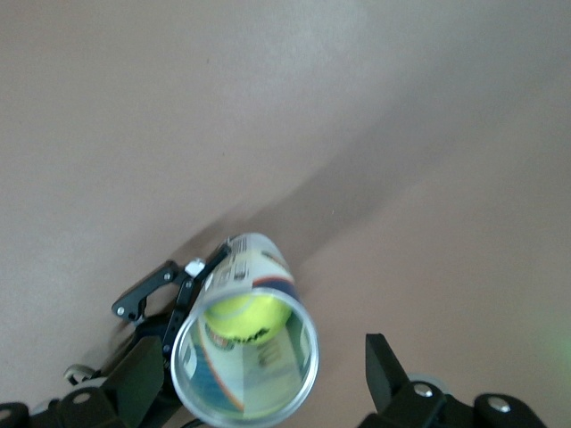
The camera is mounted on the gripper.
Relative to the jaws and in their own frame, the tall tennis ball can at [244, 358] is 0.014 m left, 0.028 m down and 0.035 m forward.
